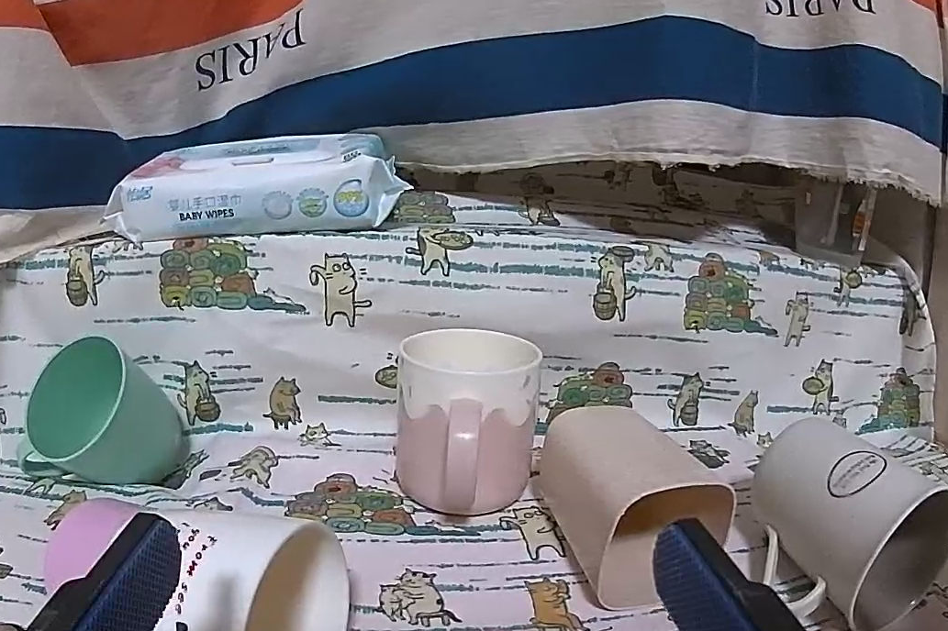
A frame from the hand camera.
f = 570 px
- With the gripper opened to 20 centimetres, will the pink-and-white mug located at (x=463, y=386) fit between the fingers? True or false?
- True
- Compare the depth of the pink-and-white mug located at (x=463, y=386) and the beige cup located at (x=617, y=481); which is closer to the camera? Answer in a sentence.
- In the depth comparison of the pink-and-white mug located at (x=463, y=386) and the beige cup located at (x=617, y=481), the closer one is the beige cup.
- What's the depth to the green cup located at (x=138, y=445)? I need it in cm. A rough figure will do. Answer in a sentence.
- From the viewpoint of this photo, the green cup located at (x=138, y=445) is 33 centimetres away.
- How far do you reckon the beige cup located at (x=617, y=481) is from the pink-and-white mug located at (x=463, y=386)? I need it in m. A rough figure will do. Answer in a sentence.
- The straight-line distance between the beige cup located at (x=617, y=481) and the pink-and-white mug located at (x=463, y=386) is 0.09 metres.
